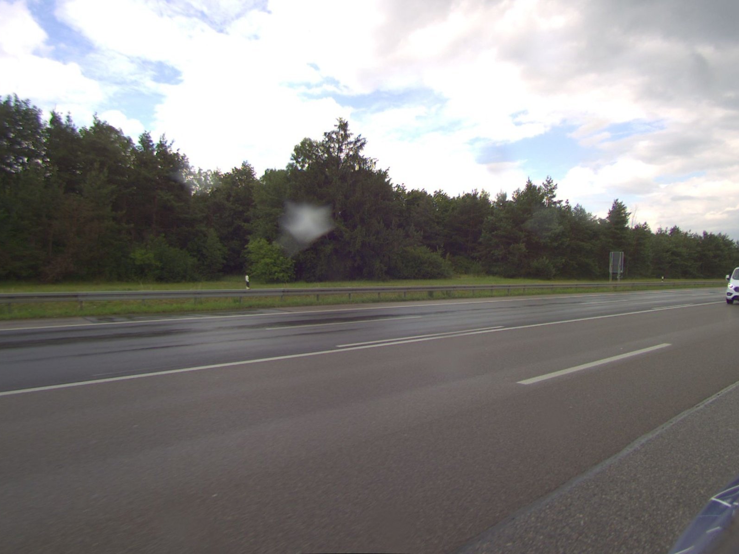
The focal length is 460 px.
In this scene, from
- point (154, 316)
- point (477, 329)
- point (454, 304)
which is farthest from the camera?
point (454, 304)

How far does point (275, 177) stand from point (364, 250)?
9.43 meters

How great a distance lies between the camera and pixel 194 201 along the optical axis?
45874 millimetres

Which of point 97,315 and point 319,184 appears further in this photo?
point 319,184

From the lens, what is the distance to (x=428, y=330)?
11.8 m

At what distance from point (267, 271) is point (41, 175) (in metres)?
19.2

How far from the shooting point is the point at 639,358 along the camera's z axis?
8128 millimetres

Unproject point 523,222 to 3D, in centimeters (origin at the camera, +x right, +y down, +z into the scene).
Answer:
(1838, -628, 5545)

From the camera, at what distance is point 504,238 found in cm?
5687

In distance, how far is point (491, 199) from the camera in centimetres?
7126

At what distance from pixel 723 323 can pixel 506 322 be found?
658 centimetres

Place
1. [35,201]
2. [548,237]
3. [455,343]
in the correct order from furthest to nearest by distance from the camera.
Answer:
[548,237] → [35,201] → [455,343]

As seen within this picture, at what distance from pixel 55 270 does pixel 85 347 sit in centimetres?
2371

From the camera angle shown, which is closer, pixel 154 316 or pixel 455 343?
pixel 455 343

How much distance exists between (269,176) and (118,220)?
12.6 metres

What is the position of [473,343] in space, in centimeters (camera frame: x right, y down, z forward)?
(218, 135, 975)

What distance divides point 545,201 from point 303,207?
1276 inches

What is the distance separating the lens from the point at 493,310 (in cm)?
1850

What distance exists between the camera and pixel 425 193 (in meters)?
59.8

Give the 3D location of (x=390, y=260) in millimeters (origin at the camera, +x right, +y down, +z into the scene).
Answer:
(1741, -1373, 38623)

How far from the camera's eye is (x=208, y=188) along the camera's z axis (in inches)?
2122

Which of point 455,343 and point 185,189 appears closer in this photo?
point 455,343

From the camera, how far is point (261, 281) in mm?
34549
